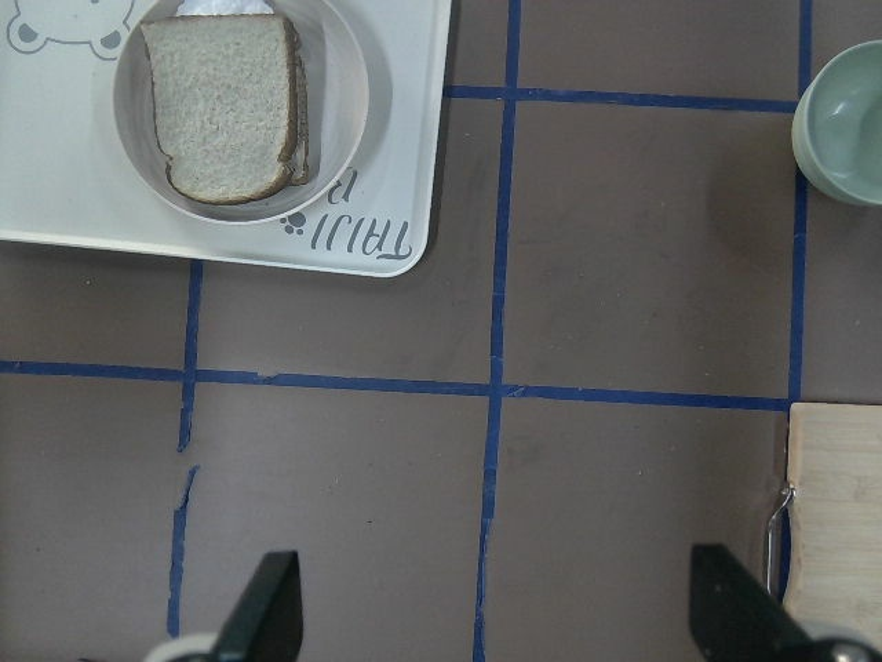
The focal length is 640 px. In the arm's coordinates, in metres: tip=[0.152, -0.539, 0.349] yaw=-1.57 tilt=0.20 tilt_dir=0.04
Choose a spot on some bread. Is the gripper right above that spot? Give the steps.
Bread: at (228, 72)
Spot straight below the gripper: (465, 441)
Error right in the picture ≈ -0.170 m
Error up in the picture ≈ 0.277 m
Picture right, in the arm's axes = (cos(yaw), sin(yaw)) = (cos(-1.57), sin(-1.57)) = (0.001, -1.000)
Picture up, in the arm's axes = (-sin(yaw), cos(yaw)) = (1.000, 0.001)
Move = error right * picture right + error up * picture up = -0.170 * (0.001, -1.000) + 0.277 * (1.000, 0.001) = (0.277, 0.170) m
New position = tip + move = (0.152, -0.539) + (0.277, 0.170) = (0.429, -0.369) m
Distance to move = sqrt(0.277^2 + 0.170^2) = 0.325 m
Lined up (within 0.02 m)? 0.325 >= 0.02, so no
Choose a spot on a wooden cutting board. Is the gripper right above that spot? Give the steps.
Wooden cutting board: at (834, 462)
Spot straight below the gripper: (465, 441)
Error right in the picture ≈ 0.284 m
Error up in the picture ≈ -0.020 m
Picture right, in the arm's axes = (cos(yaw), sin(yaw)) = (cos(-1.57), sin(-1.57)) = (0.001, -1.000)
Picture up, in the arm's axes = (-sin(yaw), cos(yaw)) = (1.000, 0.001)
Move = error right * picture right + error up * picture up = 0.284 * (0.001, -1.000) + (-0.020) * (1.000, 0.001) = (-0.020, -0.284) m
New position = tip + move = (0.152, -0.539) + (-0.020, -0.284) = (0.132, -0.823) m
Distance to move = sqrt((-0.020)^2 + (-0.284)^2) = 0.285 m
Lined up (within 0.02 m)? 0.285 >= 0.02, so no
